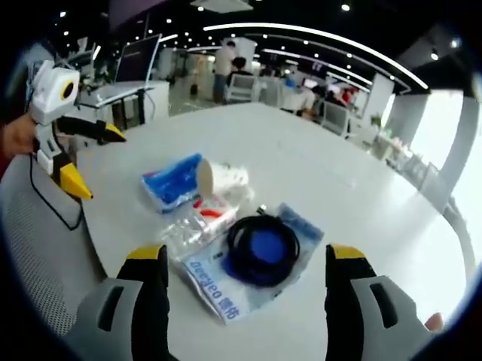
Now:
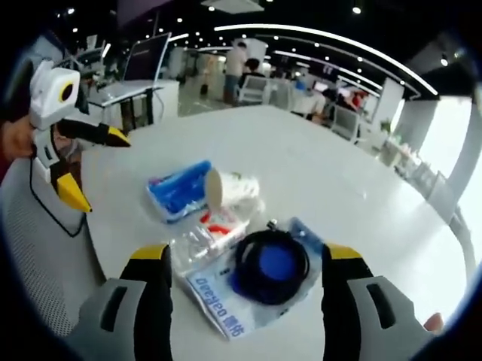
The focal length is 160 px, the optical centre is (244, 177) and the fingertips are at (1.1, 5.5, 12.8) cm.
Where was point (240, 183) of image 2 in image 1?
[229, 172]
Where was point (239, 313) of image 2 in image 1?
[233, 296]
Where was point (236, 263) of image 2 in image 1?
[229, 248]
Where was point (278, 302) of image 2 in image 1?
[271, 284]
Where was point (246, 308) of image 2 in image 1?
[240, 290]
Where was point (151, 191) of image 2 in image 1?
[146, 183]
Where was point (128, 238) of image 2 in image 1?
[126, 231]
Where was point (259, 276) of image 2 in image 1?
[251, 259]
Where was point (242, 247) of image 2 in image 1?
[233, 232]
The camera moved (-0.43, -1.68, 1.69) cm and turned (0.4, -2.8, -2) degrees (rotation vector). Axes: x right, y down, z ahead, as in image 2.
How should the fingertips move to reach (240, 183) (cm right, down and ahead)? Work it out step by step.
In image 1: (229, 172)
Lens distortion: small
Without the rotation = (229, 172) rotated by (-0.4, 2.8, 2) degrees = (237, 173)
Disparity in y = 173 - 183 = -10 px
Pixels from centre = 173 - 177 = -4 px
Depth = (focal length * move down - pixels from centre * move ahead) / disparity = (160 * (-1.68) - (-4) * 1.69) / (-10) = (-268.8 - (-6.76)) / (-10) = -262.04 / (-10) = 26.2 cm
Right of the camera = (x - centre x) * depth / focal length = (240 - 244) * 26.2 / 160 = -0.7 cm
Down from the camera = (y - centre y) * depth / focal length = (183 - 177) * 26.2 / 160 = 1.0 cm
Offset = (right, down, depth) - fingertips = (-0.7, 1.0, 26.2) - (1.1, 5.5, 12.8) = (-1.8, -4.5, 13.4) cm
Between the fingers? no
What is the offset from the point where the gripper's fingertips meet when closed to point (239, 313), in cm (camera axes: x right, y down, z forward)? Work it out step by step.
In image 1: (233, 296)
Lens distortion: too large to triangulate
Depth by eye ~ 14.0 cm
Right of the camera ~ -0.6 cm
Down from the camera ~ 16.5 cm
Offset = (right, down, depth) - fingertips = (-0.6, 16.5, 14.0) - (1.1, 5.5, 12.8) = (-1.7, 11.0, 1.2) cm
Between the fingers? no
